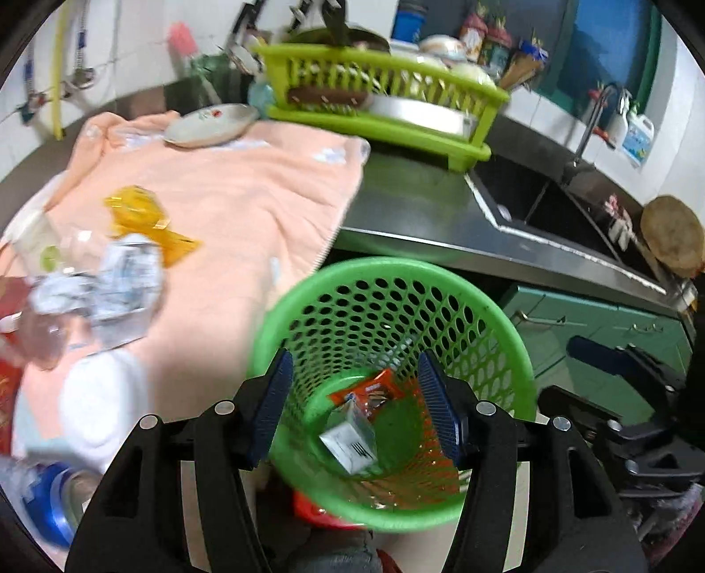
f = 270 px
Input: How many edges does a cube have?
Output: Twelve edges
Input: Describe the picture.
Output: A black gripper reaches over a green perforated basket holding a few small packages, beside a cloth-covered surface with assorted items in a kitchen with a sink and a dish rack.
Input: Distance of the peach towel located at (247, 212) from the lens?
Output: Close to 10.2 in.
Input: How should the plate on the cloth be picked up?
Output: Grip it gently but securely by the rim and keep it level so it doesn't slip or chip.
